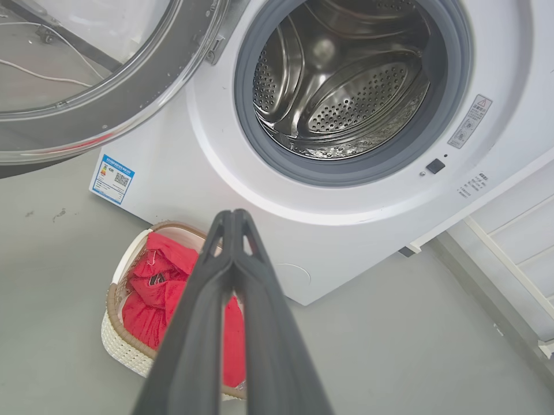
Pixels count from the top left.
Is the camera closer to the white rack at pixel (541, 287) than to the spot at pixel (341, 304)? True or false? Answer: false
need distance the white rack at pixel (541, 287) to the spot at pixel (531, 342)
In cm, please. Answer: about 30.6 centimeters
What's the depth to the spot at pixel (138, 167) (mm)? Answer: about 524 millimeters
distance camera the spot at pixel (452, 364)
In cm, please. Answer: about 104.1 centimeters
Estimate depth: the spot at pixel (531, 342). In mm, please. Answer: about 1641 millimeters
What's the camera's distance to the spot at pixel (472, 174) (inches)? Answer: about 19.2 inches
